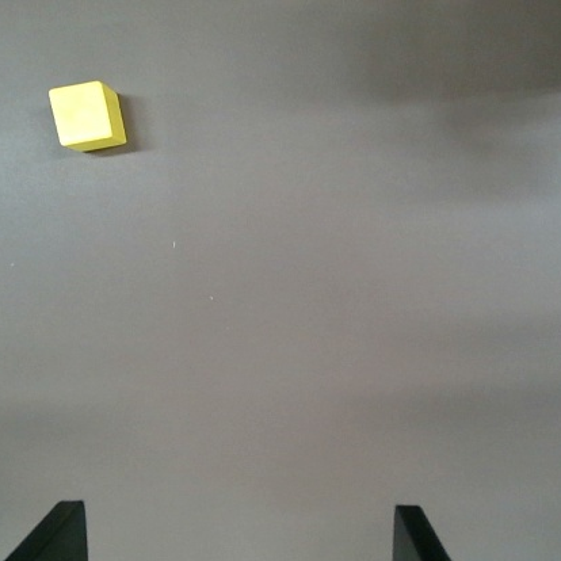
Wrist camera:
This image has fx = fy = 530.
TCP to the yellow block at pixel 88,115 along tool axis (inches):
13
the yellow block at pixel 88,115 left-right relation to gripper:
left
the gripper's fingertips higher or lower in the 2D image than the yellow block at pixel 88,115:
lower
